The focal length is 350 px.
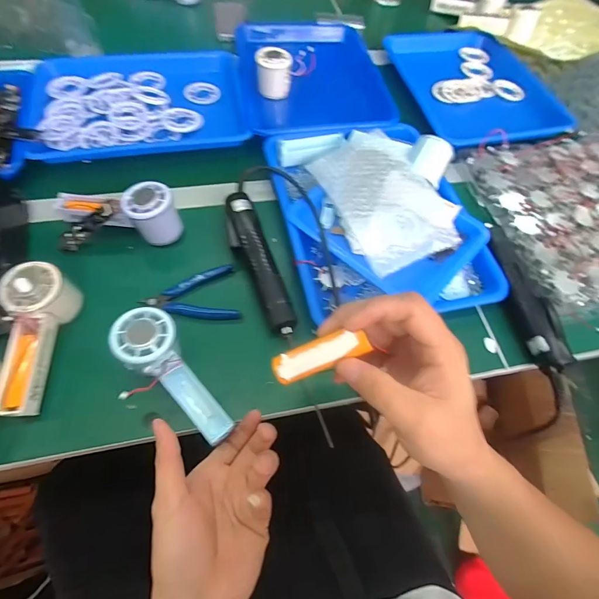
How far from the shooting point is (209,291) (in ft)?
1.461

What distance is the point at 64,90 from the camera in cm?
57.9

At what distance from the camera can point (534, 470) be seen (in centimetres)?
91.2

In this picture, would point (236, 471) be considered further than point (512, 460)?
No

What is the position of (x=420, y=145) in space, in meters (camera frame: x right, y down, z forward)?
(0.173, -0.219, 0.497)

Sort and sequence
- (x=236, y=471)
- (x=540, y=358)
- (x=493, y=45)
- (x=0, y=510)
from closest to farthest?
1. (x=236, y=471)
2. (x=540, y=358)
3. (x=493, y=45)
4. (x=0, y=510)

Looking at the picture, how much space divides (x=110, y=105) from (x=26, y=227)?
25.4cm

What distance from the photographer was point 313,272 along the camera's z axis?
0.442m

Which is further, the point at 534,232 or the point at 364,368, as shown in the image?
the point at 534,232

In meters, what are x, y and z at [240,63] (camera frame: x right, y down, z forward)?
(-0.109, -0.432, 0.640)

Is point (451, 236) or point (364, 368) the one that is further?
point (451, 236)

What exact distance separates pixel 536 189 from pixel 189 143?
0.533 m

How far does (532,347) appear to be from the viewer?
0.410 meters

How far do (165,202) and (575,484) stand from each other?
1.058 m

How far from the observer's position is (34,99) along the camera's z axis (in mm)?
556

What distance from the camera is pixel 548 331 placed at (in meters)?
0.401

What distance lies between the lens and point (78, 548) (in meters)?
0.460

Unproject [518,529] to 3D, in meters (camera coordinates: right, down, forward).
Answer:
(0.168, 0.176, 0.267)

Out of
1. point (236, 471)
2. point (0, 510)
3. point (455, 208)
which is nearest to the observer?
point (236, 471)

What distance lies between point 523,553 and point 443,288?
0.269 meters

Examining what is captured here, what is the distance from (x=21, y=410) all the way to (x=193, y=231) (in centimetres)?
27.7

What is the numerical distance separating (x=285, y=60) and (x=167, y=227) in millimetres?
373

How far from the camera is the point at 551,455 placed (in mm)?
866
